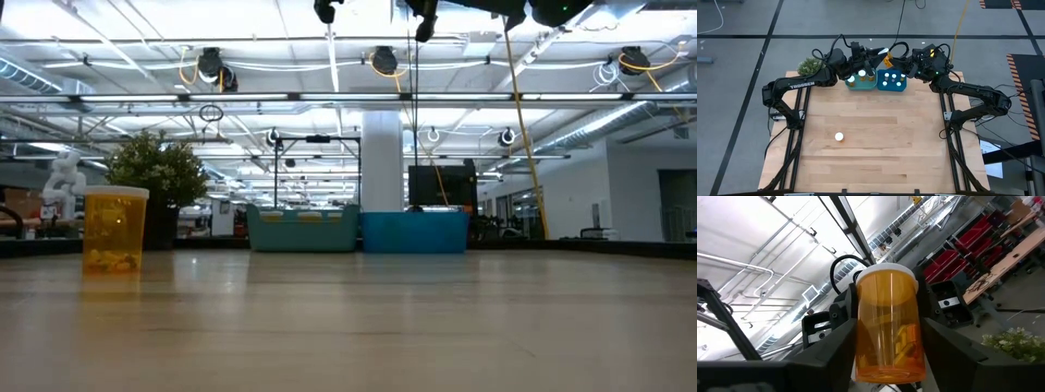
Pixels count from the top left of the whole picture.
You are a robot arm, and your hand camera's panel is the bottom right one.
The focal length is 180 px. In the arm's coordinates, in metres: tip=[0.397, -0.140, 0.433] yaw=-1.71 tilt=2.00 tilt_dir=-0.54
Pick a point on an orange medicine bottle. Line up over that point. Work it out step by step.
Orange medicine bottle: pixel (888, 329)
Going straight down, the gripper lands at: (888, 325)
Gap right in the picture ≈ -0.003 m
Gap up in the picture ≈ -0.015 m
Picture right, in the arm's axes = (cos(yaw), sin(yaw)) = (cos(-1.71), sin(-1.71)) = (-0.139, -0.990)
Picture up, in the arm's axes = (-sin(yaw), cos(yaw)) = (0.990, -0.139)
Move = gap right × picture right + gap up × picture up = -0.003 × (-0.139, -0.990) + (-0.015) × (0.990, -0.139) = (-0.014, 0.005) m
New position = tip + move = (0.397, -0.140) + (-0.014, 0.005) = (0.383, -0.135) m
Distance to move = √((-0.014)² + 0.005²) = 0.015 m
Lined up already (within 0.02 m)? 0.015 < 0.02, so yes
